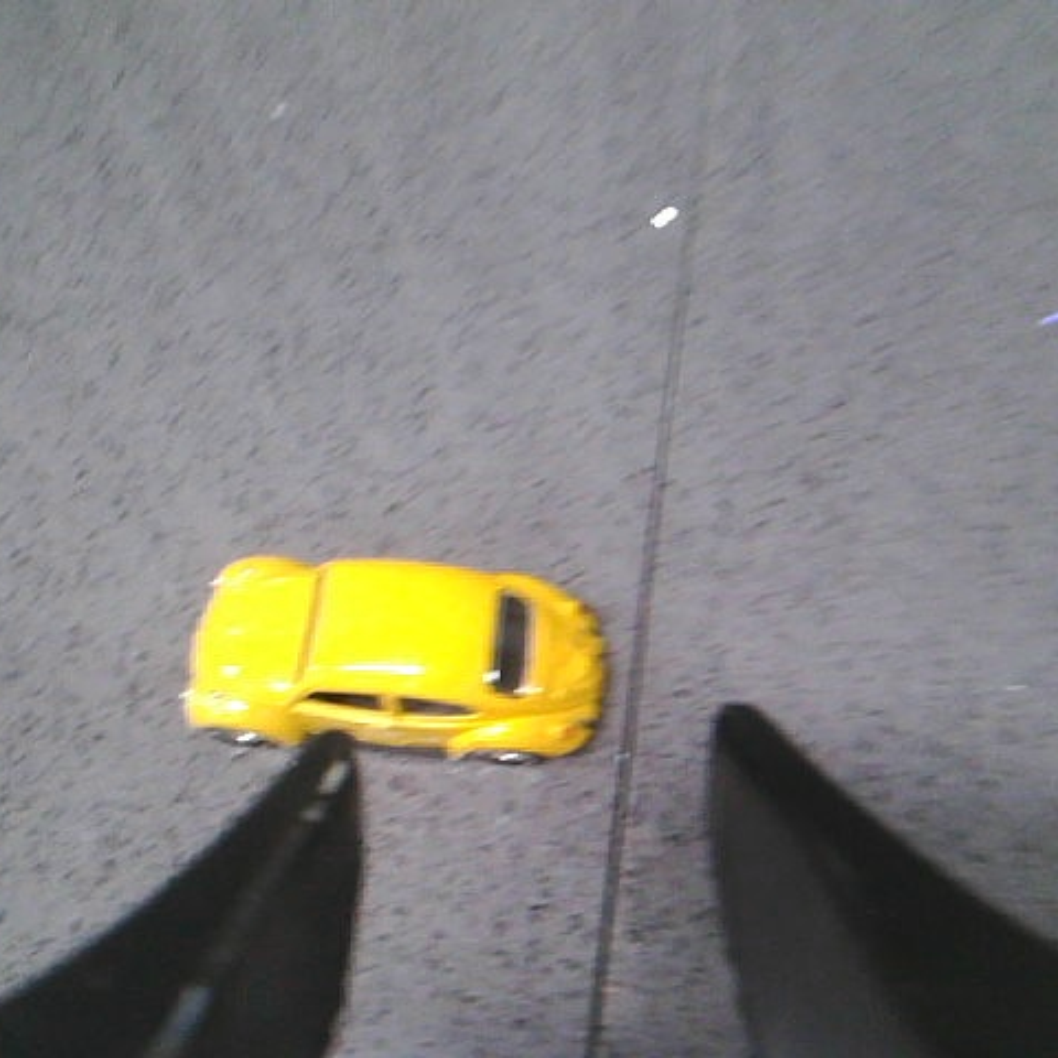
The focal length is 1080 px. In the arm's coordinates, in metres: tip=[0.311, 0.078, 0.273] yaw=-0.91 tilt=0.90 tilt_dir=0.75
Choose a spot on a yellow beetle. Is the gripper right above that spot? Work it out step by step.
Yellow beetle: pixel (466, 662)
Spot straight below the gripper: (632, 987)
Offset right in the image ≈ -0.032 m
Offset up in the image ≈ 0.067 m
Image right, in the arm's axes = (cos(yaw), sin(yaw)) = (cos(-0.91), sin(-0.91)) = (0.614, -0.790)
Image up, in the arm's axes = (-sin(yaw), cos(yaw)) = (0.790, 0.614)
Move = offset right × image right + offset up × image up = -0.032 × (0.614, -0.790) + 0.067 × (0.790, 0.614) = (0.033, 0.066) m
New position = tip + move = (0.311, 0.078) + (0.033, 0.066) = (0.344, 0.144) m
Length of the move = √(0.033² + 0.066²) = 0.074 m
Lined up (within 0.02 m)? 0.074 ≥ 0.02, so no
